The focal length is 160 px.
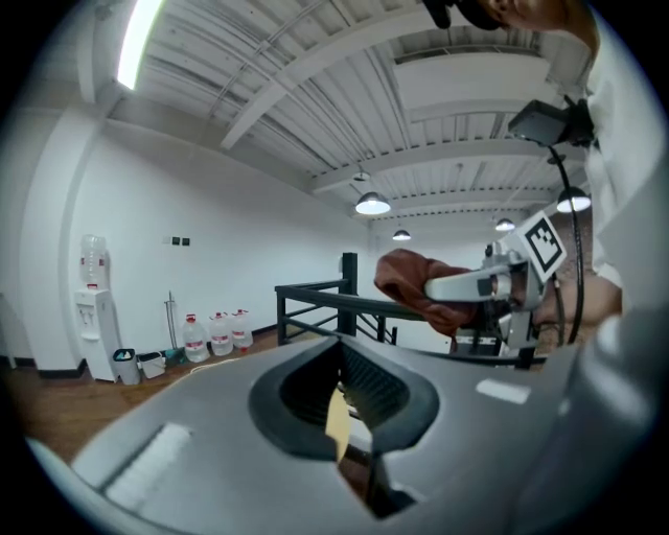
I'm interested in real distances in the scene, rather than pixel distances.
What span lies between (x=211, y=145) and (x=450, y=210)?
4.356 meters

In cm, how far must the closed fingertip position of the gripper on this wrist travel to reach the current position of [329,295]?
62.1

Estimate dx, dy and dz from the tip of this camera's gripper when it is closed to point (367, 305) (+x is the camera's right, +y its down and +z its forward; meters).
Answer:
(0.121, 0.107, 0.497)

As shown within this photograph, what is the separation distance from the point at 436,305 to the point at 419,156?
2.026m

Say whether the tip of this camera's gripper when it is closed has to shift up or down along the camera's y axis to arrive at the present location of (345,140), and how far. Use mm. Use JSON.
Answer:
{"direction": "up", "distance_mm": 1528}

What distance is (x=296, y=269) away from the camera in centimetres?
245.2

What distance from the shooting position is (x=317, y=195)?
103.04 inches

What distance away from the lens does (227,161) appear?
1.442 meters

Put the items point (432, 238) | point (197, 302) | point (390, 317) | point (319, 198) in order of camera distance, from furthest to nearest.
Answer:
1. point (432, 238)
2. point (319, 198)
3. point (197, 302)
4. point (390, 317)

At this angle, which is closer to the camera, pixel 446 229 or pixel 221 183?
pixel 221 183

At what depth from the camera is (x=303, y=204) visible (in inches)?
95.39

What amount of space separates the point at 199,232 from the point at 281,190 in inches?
48.86

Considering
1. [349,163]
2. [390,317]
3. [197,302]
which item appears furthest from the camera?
[349,163]

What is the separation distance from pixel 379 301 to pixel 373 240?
3.666 meters

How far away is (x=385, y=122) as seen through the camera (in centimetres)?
124.4

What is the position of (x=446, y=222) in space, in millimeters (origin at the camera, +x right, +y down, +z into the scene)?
(2564, -1000, 3088)

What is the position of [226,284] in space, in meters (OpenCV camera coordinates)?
(-1.324, 0.235, 1.681)

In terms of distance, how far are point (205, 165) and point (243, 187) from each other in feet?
1.701

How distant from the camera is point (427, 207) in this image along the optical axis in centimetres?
268.7

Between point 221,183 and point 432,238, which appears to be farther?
point 432,238

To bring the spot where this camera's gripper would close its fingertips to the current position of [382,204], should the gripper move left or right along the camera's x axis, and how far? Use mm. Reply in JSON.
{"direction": "right", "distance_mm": 498}

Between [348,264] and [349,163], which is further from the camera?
[349,163]

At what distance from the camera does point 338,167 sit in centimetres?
209.9

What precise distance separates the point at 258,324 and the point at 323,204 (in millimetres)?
2279

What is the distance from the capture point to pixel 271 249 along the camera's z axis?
2.100 metres

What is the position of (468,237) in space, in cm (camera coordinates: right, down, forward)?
(296.4, -61.7, 283.4)

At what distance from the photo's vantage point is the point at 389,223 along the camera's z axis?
3830 mm
